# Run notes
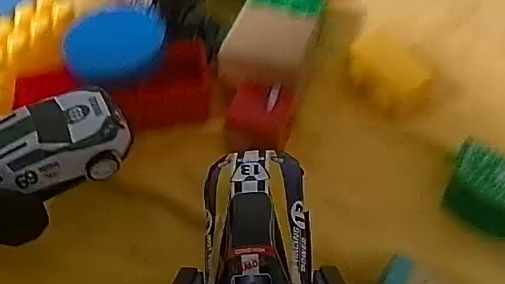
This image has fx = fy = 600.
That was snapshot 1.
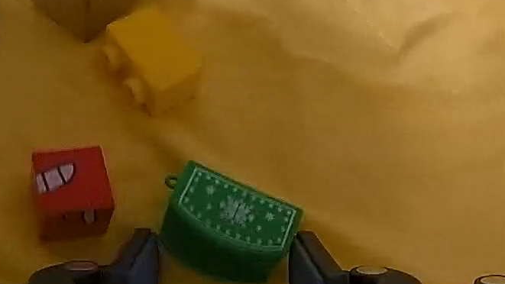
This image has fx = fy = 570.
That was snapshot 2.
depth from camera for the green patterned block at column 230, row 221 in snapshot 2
roughly 15.4 centimeters
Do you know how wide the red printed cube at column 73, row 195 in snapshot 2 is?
roughly 2.2 centimeters
